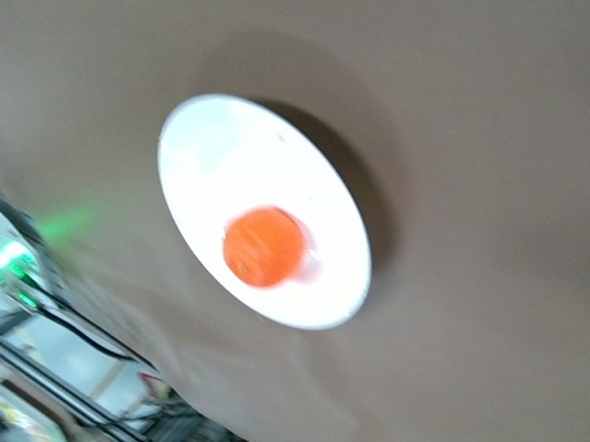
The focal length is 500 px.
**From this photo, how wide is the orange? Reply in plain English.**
I'd put it at 6.8 cm.

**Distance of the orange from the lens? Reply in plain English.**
The camera is 41.6 cm from the orange.

